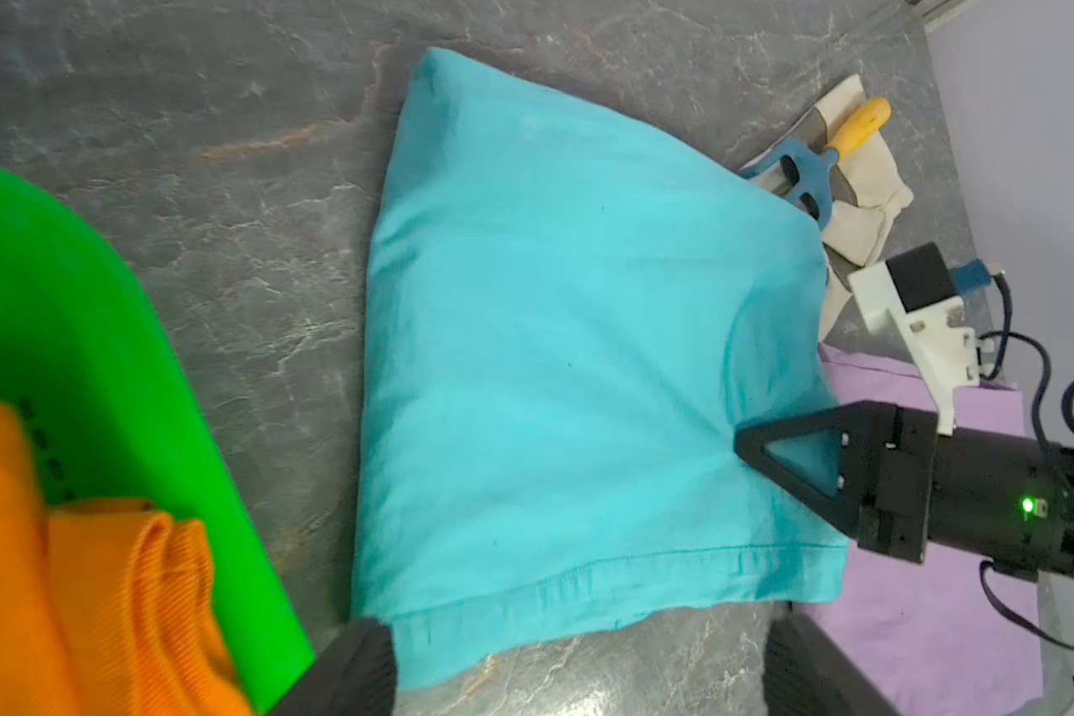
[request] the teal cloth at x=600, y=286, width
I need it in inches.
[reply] 9.9
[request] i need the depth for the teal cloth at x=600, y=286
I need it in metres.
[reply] 0.305
